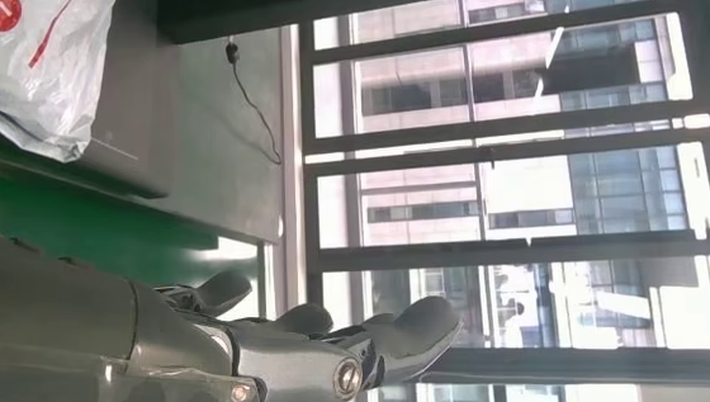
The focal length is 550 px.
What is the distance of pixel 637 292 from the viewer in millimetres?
2609

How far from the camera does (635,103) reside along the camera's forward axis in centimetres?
271.9

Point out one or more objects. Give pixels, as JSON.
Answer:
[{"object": "package", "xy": [41, 5]}]

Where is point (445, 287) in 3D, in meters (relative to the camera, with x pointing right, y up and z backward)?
(0.460, -0.443, -2.893)

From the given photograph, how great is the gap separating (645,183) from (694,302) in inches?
21.98

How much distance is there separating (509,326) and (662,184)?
971mm

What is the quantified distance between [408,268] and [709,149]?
4.910 ft

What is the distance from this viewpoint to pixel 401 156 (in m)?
3.065

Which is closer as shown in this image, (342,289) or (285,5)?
(285,5)

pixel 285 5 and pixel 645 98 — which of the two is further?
pixel 645 98

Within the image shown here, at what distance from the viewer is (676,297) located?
2555 mm

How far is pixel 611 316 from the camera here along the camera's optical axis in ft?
8.623

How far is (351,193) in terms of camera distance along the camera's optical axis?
10.250 feet

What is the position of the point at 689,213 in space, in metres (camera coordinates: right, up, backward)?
(1.500, -0.054, -2.582)

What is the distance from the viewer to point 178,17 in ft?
1.593

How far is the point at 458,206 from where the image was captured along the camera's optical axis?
2928 mm

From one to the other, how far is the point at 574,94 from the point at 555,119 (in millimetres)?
157
